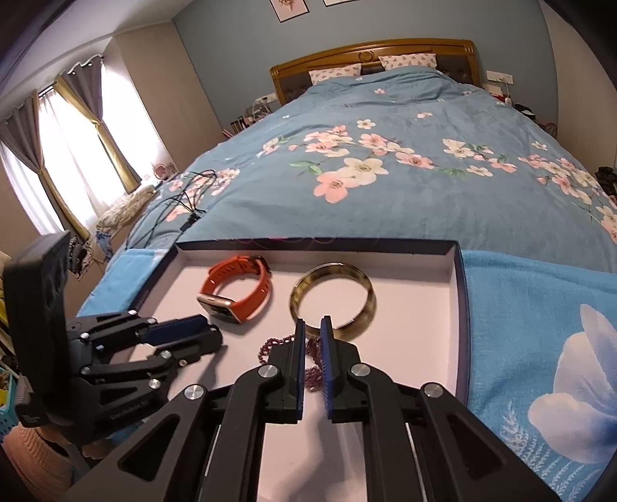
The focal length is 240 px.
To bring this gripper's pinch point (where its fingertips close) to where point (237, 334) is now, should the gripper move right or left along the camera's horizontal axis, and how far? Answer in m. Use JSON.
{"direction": "left", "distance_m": 0.059}

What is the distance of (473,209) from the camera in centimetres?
28.5

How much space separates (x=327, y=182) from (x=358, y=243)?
0.875 feet

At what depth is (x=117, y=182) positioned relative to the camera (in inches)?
68.22

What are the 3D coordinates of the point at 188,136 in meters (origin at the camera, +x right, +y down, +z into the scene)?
(-1.304, -1.405, 2.028)

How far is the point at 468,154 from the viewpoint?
447 mm

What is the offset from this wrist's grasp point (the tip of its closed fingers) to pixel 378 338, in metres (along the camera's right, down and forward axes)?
(0.043, 0.009, 0.014)

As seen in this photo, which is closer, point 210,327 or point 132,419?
point 132,419

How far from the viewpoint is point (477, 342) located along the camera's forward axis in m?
0.115

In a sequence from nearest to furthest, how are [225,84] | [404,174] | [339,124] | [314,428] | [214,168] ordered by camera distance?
1. [314,428]
2. [404,174]
3. [339,124]
4. [214,168]
5. [225,84]

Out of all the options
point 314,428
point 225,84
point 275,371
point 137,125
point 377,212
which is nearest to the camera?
point 275,371

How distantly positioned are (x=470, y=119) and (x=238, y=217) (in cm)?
87.5

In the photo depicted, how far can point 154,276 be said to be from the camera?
0.776ft

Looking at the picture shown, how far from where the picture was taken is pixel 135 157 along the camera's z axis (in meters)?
1.785

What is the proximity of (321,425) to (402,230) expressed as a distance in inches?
10.55

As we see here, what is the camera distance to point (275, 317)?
0.590 feet

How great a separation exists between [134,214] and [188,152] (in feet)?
3.022

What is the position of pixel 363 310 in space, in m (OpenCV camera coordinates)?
(0.035, 0.028, 0.151)

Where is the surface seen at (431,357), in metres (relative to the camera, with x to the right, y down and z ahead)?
(0.074, 0.055, 0.123)

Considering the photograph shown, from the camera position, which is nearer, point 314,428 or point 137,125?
point 314,428

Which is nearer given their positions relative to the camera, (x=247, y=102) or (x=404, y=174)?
(x=404, y=174)

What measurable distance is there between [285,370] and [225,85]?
288.6 cm

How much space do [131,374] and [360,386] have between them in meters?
0.131

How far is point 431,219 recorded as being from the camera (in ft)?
0.975

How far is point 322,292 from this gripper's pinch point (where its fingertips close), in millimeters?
56

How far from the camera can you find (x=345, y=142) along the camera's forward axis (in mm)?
536

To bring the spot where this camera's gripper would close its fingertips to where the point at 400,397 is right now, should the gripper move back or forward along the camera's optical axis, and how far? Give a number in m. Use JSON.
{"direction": "back", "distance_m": 0.062}
